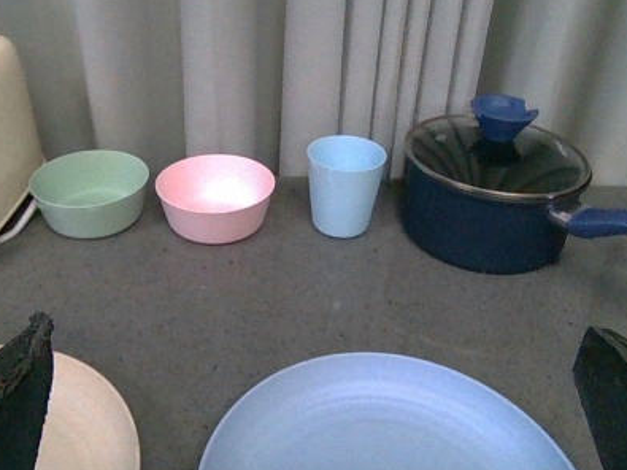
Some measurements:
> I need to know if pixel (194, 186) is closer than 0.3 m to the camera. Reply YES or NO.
NO
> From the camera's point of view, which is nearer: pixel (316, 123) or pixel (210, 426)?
pixel (210, 426)
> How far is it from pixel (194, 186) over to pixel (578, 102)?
roughly 0.437 m
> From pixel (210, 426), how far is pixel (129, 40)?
roughly 0.415 m
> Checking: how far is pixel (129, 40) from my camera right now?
roughly 0.642 m
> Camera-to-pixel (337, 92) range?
roughly 0.675 m
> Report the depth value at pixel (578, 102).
roughly 0.725 m
